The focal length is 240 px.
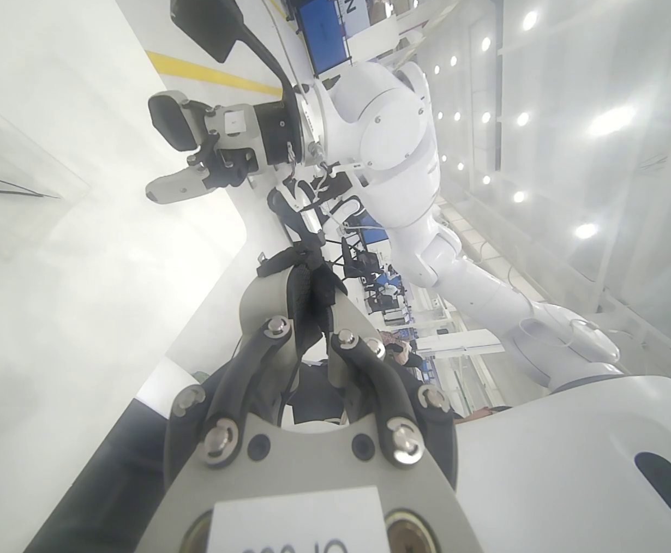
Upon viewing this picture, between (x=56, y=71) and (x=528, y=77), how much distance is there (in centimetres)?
695.0

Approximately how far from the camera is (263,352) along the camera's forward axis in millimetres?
82

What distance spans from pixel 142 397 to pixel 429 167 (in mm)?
769

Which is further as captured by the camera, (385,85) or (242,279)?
(242,279)

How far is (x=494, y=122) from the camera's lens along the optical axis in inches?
224.92

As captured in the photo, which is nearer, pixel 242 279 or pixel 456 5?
pixel 242 279

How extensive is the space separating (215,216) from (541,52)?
675.0cm

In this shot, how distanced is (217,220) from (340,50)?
691.4cm

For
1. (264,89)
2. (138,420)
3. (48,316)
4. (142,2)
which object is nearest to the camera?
(48,316)

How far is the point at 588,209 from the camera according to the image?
15.171 ft

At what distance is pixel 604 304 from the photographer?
16.173 feet

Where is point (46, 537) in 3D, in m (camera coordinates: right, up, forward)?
(-0.481, -0.433, 0.371)

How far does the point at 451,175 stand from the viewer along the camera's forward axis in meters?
7.39

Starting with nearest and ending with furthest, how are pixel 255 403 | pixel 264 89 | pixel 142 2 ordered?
1. pixel 255 403
2. pixel 142 2
3. pixel 264 89

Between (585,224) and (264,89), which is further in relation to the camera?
(585,224)

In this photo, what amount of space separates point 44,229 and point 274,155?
25.7 cm

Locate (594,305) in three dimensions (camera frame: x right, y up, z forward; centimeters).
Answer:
(486.5, -54.5, 502.5)

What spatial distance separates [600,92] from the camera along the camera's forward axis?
4.02 metres

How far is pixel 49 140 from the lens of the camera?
25.2cm

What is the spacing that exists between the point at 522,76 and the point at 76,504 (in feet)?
24.29

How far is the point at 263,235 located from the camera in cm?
199.6

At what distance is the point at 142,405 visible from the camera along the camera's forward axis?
1.840 ft

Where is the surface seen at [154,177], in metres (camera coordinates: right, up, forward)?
(-0.302, 0.165, 0.379)
